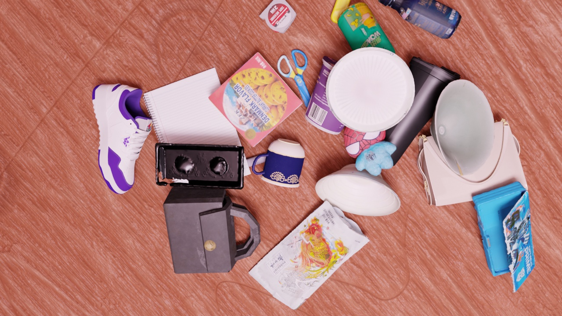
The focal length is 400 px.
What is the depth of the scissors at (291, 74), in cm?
86.1
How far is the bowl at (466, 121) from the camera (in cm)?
76.1
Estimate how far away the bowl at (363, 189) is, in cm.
84.7
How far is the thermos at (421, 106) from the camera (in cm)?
81.2
